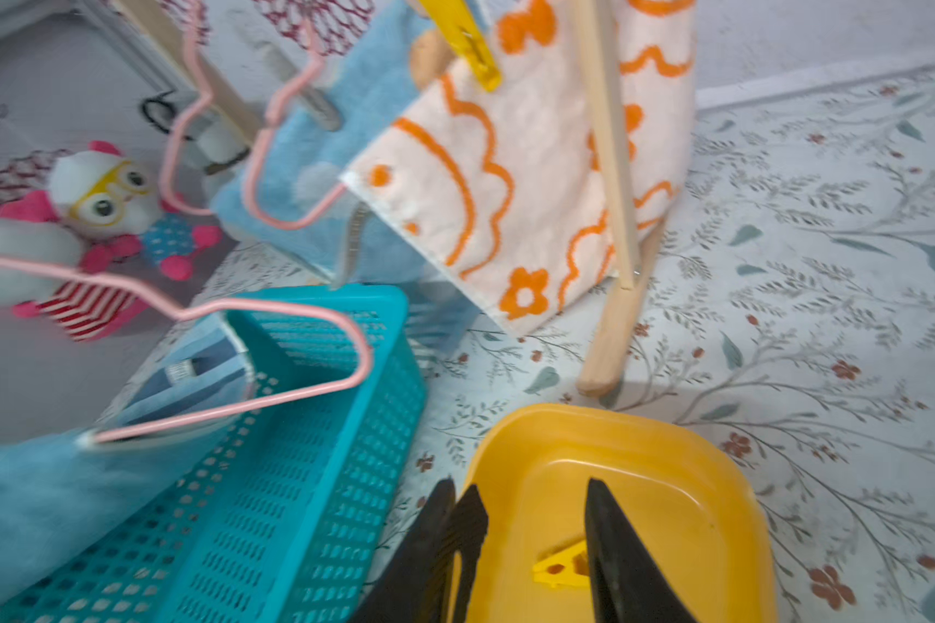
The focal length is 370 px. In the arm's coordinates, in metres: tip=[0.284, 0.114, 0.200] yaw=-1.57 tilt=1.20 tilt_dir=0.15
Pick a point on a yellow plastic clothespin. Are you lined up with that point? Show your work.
Yellow plastic clothespin: at (449, 19)
Going straight down, the gripper lands at: (624, 581)
Error right in the image ≈ -0.018 m
Error up in the image ≈ 0.189 m
Image right, in the arm's axes = (cos(yaw), sin(yaw)) = (cos(-1.57), sin(-1.57)) = (0.001, -1.000)
Image up, in the arm's axes = (-sin(yaw), cos(yaw)) = (1.000, 0.001)
Move = error right × image right + error up × image up = -0.018 × (0.001, -1.000) + 0.189 × (1.000, 0.001) = (0.189, 0.018) m
New position = tip + move = (0.284, 0.114) + (0.189, 0.018) = (0.473, 0.132) m
Distance to move = √(0.189² + 0.018²) = 0.190 m
Lined up (within 0.02 m)? 0.190 ≥ 0.02, so no
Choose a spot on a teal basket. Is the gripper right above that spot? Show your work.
Teal basket: at (249, 549)
Going straight down, the gripper lands at: (624, 581)
Error right in the image ≈ -0.322 m
Error up in the image ≈ 0.025 m
Image right, in the arm's axes = (cos(yaw), sin(yaw)) = (cos(-1.57), sin(-1.57)) = (0.001, -1.000)
Image up, in the arm's axes = (-sin(yaw), cos(yaw)) = (1.000, 0.001)
Move = error right × image right + error up × image up = -0.322 × (0.001, -1.000) + 0.025 × (1.000, 0.001) = (0.025, 0.322) m
New position = tip + move = (0.284, 0.114) + (0.025, 0.322) = (0.309, 0.436) m
Distance to move = √(0.025² + 0.322²) = 0.323 m
Lined up (within 0.02 m)? 0.323 ≥ 0.02, so no
